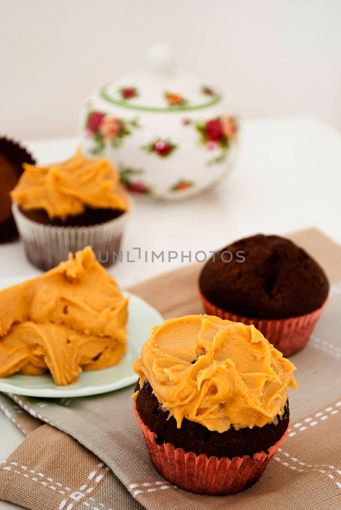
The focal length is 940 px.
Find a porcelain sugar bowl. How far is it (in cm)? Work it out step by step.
Position in the image: (162, 129)
Opposite edges: (87, 102), (234, 155)
Span in the image = √((234 - 87)² + (155 - 102)²) = 156 px
True span ≈ 11.3 cm
Depth = focal length · true span / span in the image = 940 · 11.3 / 156 = 68.1 cm
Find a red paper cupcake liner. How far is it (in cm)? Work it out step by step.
Position in the image: (206, 468)
Opposite edges: (149, 455), (261, 475)
Span in the image = √((261 - 149)² + (475 - 455)²) = 114 px
True span ≈ 5.1 cm
Depth = focal length · true span / span in the image = 940 · 5.1 / 114 = 42.1 cm
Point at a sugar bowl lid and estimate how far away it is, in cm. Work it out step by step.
Position in the image: (160, 86)
Opposite edges: (102, 86), (220, 91)
Span in the image = √((220 - 102)² + (91 - 86)²) = 118 px
True span ≈ 8.6 cm
Depth = focal length · true span / span in the image = 940 · 8.6 / 118 = 68.5 cm
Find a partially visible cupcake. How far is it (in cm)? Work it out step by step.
Position in the image: (211, 402)
Opposite edges: (200, 315), (223, 492)
Span in the image = √((223 - 200)² + (492 - 315)²) = 178 px
True span ≈ 7.9 cm
Depth = focal length · true span / span in the image = 940 · 7.9 / 178 = 41.7 cm
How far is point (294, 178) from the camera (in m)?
0.800
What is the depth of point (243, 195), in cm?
76.2
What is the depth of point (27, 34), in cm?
79.4
